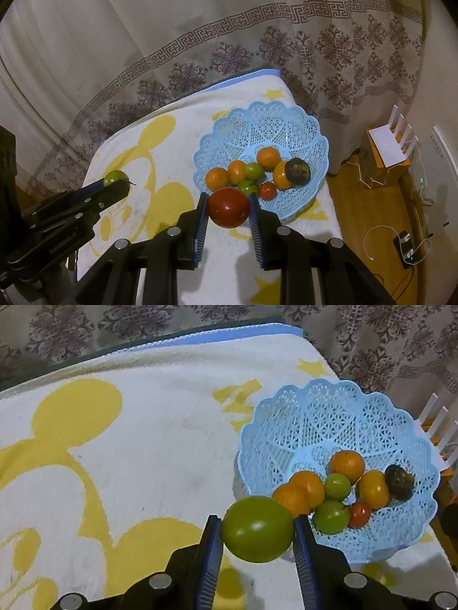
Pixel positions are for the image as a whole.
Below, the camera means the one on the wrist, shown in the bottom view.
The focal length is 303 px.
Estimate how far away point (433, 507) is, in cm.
26.0
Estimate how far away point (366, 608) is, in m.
0.065
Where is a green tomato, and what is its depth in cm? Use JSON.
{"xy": [257, 535], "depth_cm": 11.5}
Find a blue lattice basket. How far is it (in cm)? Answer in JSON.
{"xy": [383, 418], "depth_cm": 34.5}
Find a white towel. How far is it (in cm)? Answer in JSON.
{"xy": [65, 466], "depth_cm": 32.1}
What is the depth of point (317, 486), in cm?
29.2
